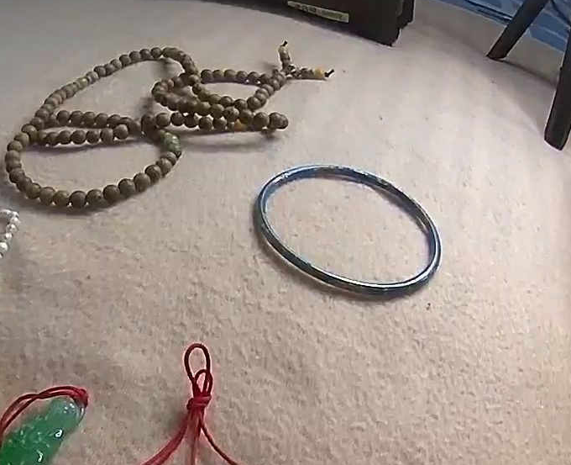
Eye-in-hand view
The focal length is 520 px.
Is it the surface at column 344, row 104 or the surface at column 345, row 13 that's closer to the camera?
the surface at column 344, row 104
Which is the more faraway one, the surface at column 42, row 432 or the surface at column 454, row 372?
the surface at column 454, row 372
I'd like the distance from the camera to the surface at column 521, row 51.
43.3 centimetres
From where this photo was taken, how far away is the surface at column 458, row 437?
13.7 centimetres
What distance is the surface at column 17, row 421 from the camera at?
11.9 centimetres
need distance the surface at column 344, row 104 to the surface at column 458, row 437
18.2 centimetres
